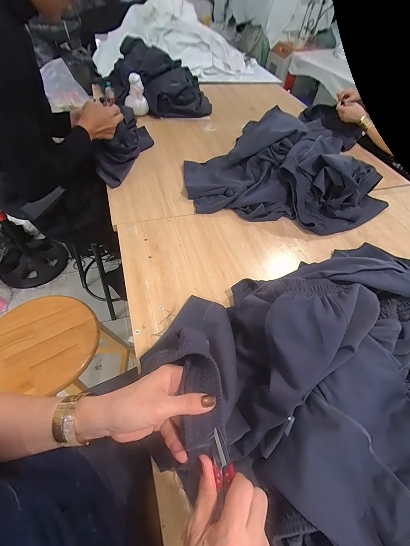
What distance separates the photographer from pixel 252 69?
168.4cm

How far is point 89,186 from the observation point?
792 mm

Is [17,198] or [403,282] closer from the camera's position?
[403,282]

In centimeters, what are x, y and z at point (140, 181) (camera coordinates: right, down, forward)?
(-22.8, -32.3, 84.5)

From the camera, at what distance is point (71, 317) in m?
0.678

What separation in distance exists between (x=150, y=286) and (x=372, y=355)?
44.8cm

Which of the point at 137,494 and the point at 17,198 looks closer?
the point at 137,494

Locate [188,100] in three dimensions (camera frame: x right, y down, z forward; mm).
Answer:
(-74, -793, 1100)

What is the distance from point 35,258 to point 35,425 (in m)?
1.494

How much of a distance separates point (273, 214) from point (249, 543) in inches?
28.38

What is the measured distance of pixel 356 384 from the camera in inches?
13.42

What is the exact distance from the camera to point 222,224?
29.02 inches

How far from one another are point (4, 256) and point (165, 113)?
1.196m

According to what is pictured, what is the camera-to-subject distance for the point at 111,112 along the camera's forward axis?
0.703 metres

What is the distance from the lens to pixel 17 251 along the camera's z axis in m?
1.424

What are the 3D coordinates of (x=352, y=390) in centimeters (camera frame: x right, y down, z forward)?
(20.8, 16.6, 33.8)

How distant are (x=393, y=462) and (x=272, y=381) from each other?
0.183m

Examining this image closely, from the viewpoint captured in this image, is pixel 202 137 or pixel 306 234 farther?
pixel 202 137

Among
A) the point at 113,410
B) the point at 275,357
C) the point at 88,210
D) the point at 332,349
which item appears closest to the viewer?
the point at 113,410

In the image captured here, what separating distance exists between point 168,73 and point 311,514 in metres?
1.428

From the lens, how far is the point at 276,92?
1.248 metres

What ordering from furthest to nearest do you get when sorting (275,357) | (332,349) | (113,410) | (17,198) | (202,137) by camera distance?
(202,137) → (17,198) → (275,357) → (332,349) → (113,410)

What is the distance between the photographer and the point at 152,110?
1.088 meters
